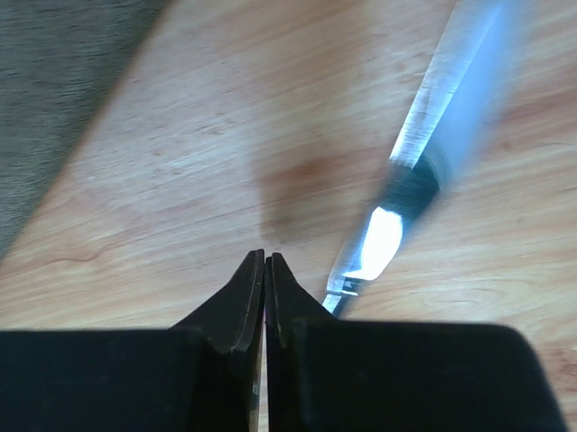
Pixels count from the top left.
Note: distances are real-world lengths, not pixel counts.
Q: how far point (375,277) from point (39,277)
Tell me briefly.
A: 16.1 cm or so.
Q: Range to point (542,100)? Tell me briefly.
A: It's 11.8 cm away.
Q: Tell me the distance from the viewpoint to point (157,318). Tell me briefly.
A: I'd say 19.5 cm.
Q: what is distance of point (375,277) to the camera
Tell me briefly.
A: I'd estimate 16.5 cm.
